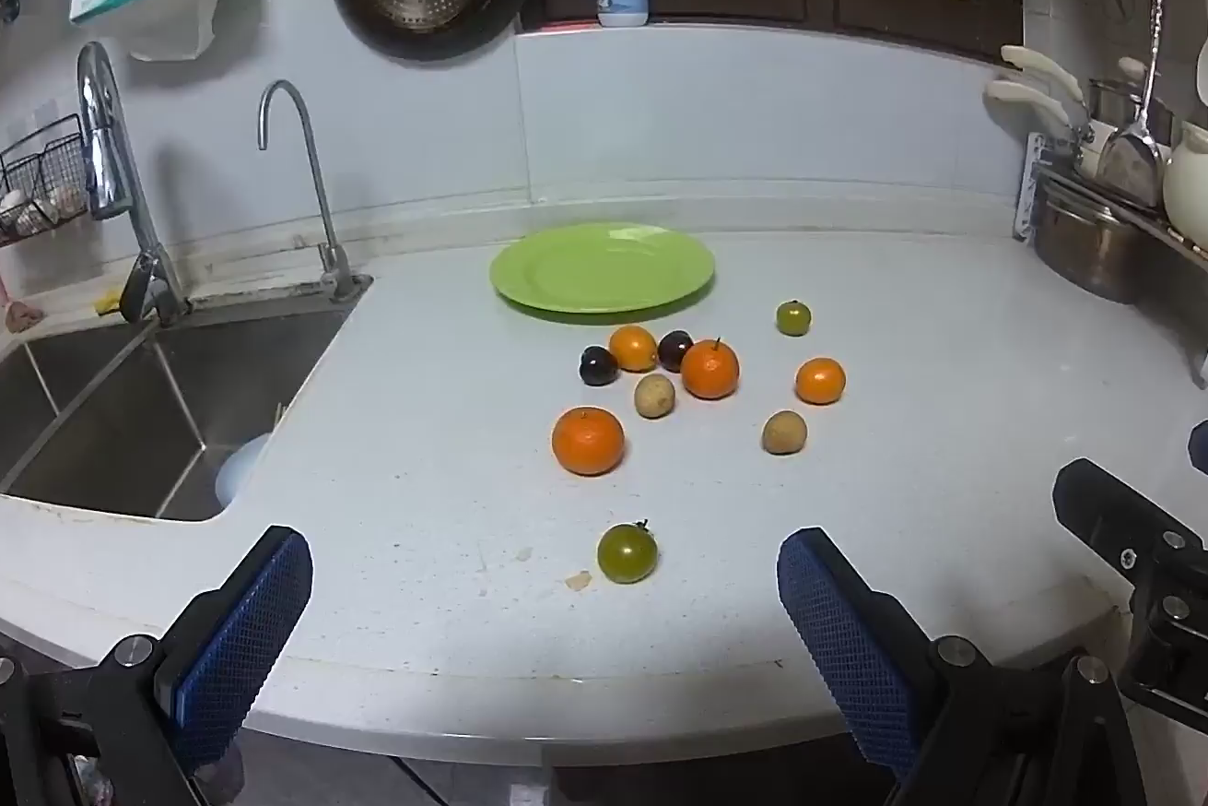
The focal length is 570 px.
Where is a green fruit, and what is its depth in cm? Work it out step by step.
Location: (625, 553)
Edge pixels: (597, 557), (657, 549)
Span in pixels = sqrt((657 - 597)^2 + (557 - 549)^2) = 61 px
Actual span: about 2.9 cm
Depth = focal length * actual span / span in pixels = 570 * 2.9 / 61 = 27.1 cm
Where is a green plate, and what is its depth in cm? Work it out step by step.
Location: (584, 266)
Edge pixels: (490, 268), (713, 268)
Span in pixels = 713 - 490 = 223 px
Actual span: about 21.9 cm
Depth = focal length * actual span / span in pixels = 570 * 21.9 / 223 = 56.0 cm
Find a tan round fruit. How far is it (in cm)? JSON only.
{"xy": [655, 391], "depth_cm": 35.9}
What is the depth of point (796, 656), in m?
0.213
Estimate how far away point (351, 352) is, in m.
0.485
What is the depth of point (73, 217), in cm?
59.9
